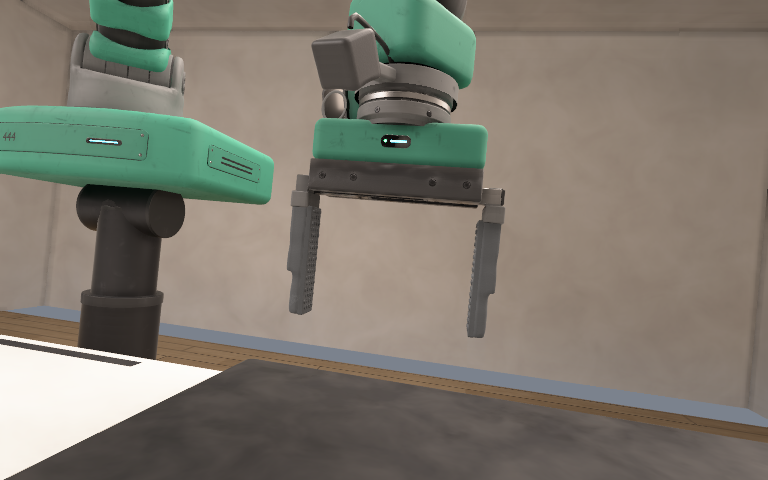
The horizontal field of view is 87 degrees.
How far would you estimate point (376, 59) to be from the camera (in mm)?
202

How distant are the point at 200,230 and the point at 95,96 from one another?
10.664 ft

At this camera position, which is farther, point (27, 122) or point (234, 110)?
point (234, 110)

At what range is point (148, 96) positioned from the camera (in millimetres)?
637

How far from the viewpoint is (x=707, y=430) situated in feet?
7.792

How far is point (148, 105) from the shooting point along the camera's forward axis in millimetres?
637

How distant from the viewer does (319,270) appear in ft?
11.221

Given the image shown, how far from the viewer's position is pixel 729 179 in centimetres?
290.0

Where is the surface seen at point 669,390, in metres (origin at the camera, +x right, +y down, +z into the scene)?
(2.051, 1.081, 2.933)

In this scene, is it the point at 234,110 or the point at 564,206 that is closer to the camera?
the point at 564,206

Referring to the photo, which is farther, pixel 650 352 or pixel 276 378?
pixel 650 352

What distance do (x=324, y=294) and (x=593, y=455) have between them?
321.2 cm

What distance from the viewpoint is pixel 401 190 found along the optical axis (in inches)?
10.03

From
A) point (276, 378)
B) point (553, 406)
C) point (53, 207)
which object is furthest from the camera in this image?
point (53, 207)

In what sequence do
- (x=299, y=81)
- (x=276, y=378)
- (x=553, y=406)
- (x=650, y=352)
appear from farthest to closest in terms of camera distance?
(x=299, y=81)
(x=650, y=352)
(x=553, y=406)
(x=276, y=378)

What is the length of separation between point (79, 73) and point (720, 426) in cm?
338.5

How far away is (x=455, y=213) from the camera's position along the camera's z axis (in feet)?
10.608

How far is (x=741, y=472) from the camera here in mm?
271

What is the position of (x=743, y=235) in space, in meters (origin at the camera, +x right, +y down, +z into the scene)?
(2.532, -0.032, 2.876)

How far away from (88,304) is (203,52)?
3.679 metres

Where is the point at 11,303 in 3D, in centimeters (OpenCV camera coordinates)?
(-329.1, 56.1, 360.6)

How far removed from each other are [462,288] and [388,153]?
304.8 cm

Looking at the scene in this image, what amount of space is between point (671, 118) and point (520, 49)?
3.970ft
